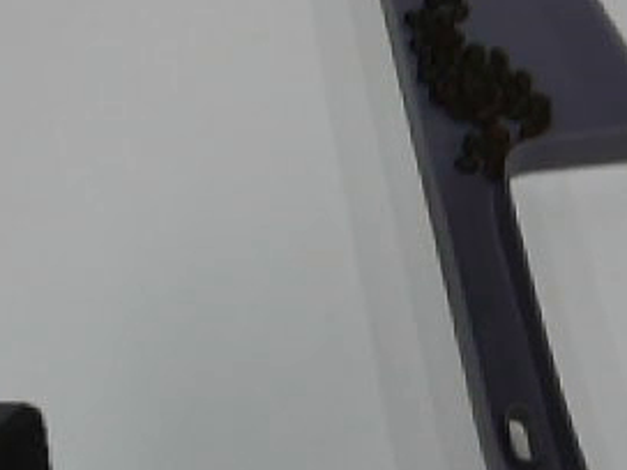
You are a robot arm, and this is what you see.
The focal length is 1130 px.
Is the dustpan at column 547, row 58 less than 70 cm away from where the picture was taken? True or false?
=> true
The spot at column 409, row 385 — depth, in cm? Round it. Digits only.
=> 41
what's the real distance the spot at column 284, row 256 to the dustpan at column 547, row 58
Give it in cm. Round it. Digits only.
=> 15
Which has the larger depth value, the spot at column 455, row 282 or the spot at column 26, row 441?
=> spot at column 455, row 282
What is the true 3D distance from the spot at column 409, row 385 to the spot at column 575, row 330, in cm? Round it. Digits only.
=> 7
